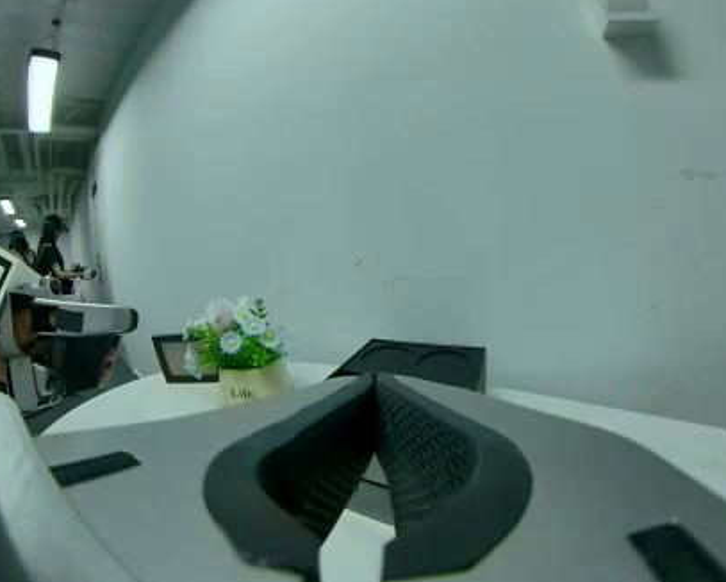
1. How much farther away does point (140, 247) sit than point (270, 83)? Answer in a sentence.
Point (140, 247) sits 72.7 cm further back.
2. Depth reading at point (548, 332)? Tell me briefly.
37.2 cm from the camera.
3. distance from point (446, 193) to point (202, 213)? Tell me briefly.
roughly 78.6 cm
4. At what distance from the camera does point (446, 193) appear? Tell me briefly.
Around 40.2 cm.
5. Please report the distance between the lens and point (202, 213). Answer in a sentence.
It's 79.8 cm away.
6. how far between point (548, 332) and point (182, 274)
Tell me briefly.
About 116.5 cm.
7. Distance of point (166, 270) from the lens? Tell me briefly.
About 105.6 cm.
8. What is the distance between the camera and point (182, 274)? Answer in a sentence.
That's 96.0 cm.
